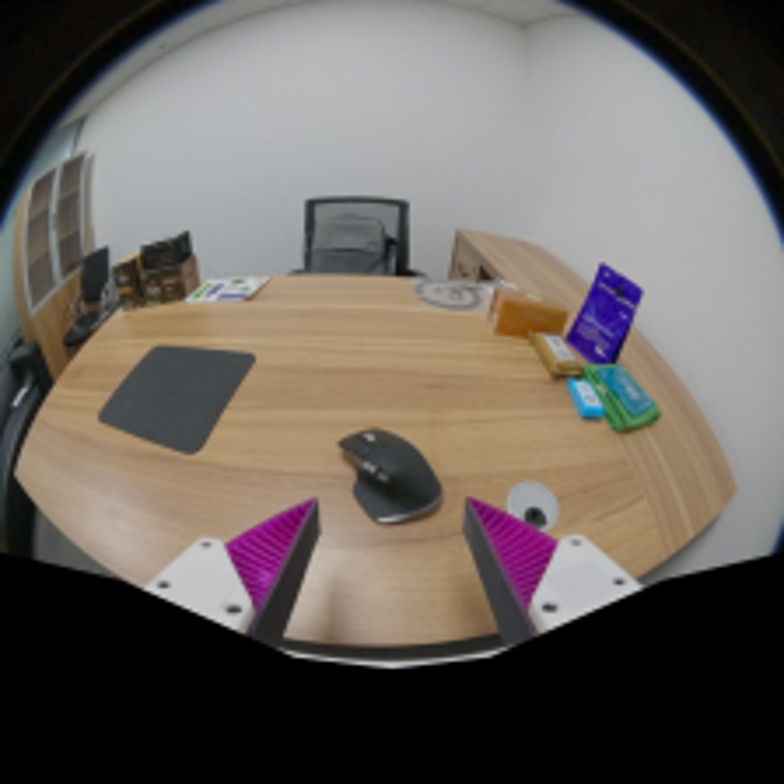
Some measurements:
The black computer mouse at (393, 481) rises 4.5 cm from the table.
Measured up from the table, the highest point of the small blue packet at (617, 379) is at 3.7 cm.
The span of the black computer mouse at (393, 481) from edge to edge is 7.6 cm.
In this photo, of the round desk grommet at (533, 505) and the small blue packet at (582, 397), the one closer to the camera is the round desk grommet.
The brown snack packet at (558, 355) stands 3.5 cm high.
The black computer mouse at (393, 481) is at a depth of 28.0 cm.
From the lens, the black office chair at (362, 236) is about 102.5 cm away.
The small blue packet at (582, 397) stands 2.3 cm high.
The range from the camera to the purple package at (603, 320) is 50.0 cm.
